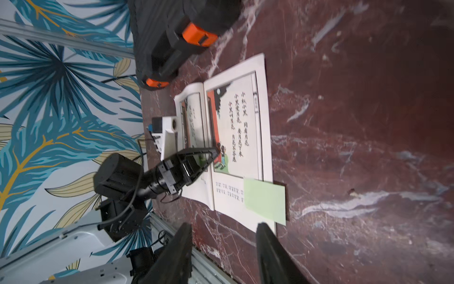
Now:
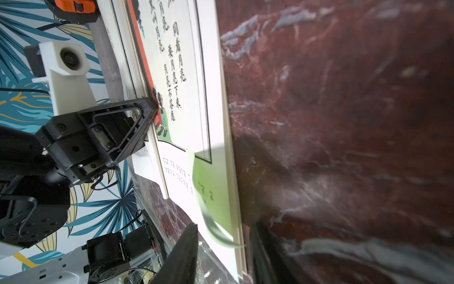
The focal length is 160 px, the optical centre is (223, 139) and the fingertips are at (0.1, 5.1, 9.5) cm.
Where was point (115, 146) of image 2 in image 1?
[193, 174]
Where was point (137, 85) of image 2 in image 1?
[206, 139]
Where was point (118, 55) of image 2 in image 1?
[197, 122]
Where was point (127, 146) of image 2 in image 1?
[200, 174]
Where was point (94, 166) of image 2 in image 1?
[180, 184]
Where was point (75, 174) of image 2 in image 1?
[175, 188]
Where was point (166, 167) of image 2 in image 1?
[218, 188]
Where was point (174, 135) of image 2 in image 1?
[232, 169]
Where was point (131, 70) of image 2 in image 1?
[204, 131]
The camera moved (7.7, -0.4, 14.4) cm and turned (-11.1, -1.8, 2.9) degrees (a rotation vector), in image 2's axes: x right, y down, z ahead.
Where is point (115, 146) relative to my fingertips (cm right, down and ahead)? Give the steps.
Match in image 1: (193, 174)
Lens distortion: small
Corrected for the turn = (193, 174) rotated by (11.1, 1.8, -2.9) degrees = (200, 144)
Shift in x = 200 - 115 = 85 px
Pixels from centre = 200 - 223 = -23 px
Depth = (focal length * move right - pixels from centre * move ahead) / shift = (160 * 7.7 - (-23) * 14.4) / 85 = (1232 - (-331.2)) / 85 = 1563.2 / 85 = 18.4 cm
Right of the camera = (x - centre x) * depth / focal length = (115 - 223) * 18.4 / 160 = -12.4 cm
Down from the camera = (y - centre y) * depth / focal length = (146 - 139) * 18.4 / 160 = 0.8 cm
From the fingertips = (right, down, depth) - fingertips = (-12.4, 0.8, 18.4) - (0.1, 5.1, 9.5) = (-12.5, -4.3, 8.9) cm
Would the fingertips close on that exact spot? no
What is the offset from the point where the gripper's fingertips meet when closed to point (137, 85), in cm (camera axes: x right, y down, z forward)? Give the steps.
Match in image 1: (206, 139)
Lens distortion: small
Corrected for the turn = (206, 139) rotated by (11.1, 1.8, -2.9) degrees = (210, 108)
Shift in x = 210 - 137 = 73 px
Pixels from centre = 210 - 223 = -13 px
Depth = (focal length * move right - pixels from centre * move ahead) / shift = (160 * 7.7 - (-13) * 14.4) / 73 = (1232 - (-187.2)) / 73 = 1419.2 / 73 = 19.4 cm
Right of the camera: about -10.4 cm
Down from the camera: about -6.2 cm
From the fingertips = (right, down, depth) - fingertips = (-10.4, -6.2, 19.4) - (0.1, 5.1, 9.5) = (-10.5, -11.3, 9.9) cm
Would the fingertips close on that exact spot? no
